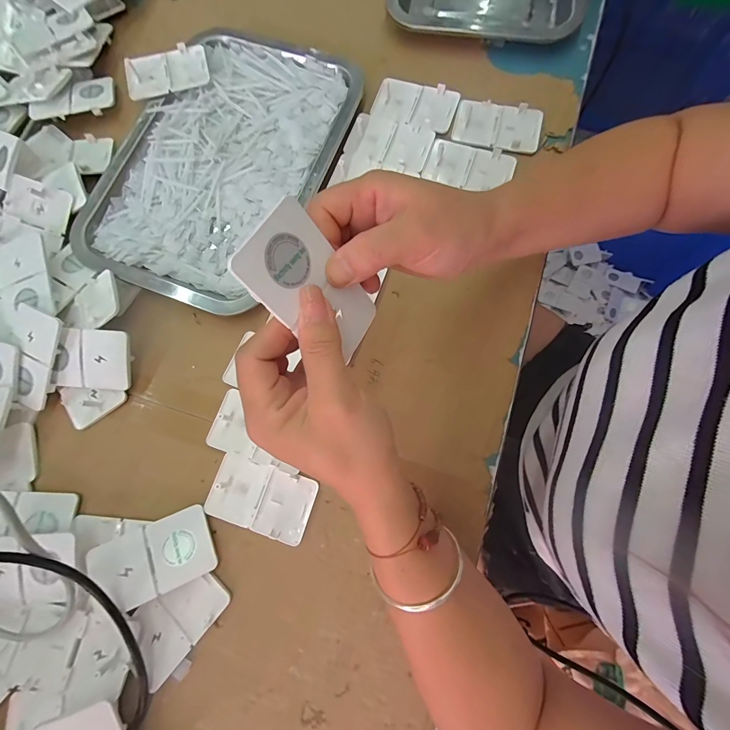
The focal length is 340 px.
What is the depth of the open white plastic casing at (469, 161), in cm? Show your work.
Edge pixels: (427, 158), (512, 176)
True span ~ 8.6 cm
Apparent span = sqrt((512 - 427)**2 + (176 - 158)**2) = 87 px
Distance from the camera = focal length * true span / apparent span = 340 * 8.6 / 87 = 33.6 cm
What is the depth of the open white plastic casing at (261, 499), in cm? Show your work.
Edge pixels: (214, 480), (309, 516)
True span ~ 8.5 cm
Apparent span = sqrt((309 - 214)**2 + (516 - 480)**2) = 102 px
Distance from the camera = focal length * true span / apparent span = 340 * 8.5 / 102 = 28.3 cm
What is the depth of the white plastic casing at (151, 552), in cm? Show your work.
Edge pixels: (87, 575), (206, 516)
True span ~ 10.3 cm
Apparent span = sqrt((206 - 87)**2 + (575 - 516)**2) = 133 px
Distance from the camera = focal length * true span / apparent span = 340 * 10.3 / 133 = 26.3 cm
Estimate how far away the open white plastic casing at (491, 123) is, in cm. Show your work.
Edge pixels: (454, 118), (541, 133)
True span ~ 8.9 cm
Apparent span = sqrt((541 - 454)**2 + (133 - 118)**2) = 88 px
Distance from the camera = focal length * true span / apparent span = 340 * 8.9 / 88 = 34.4 cm
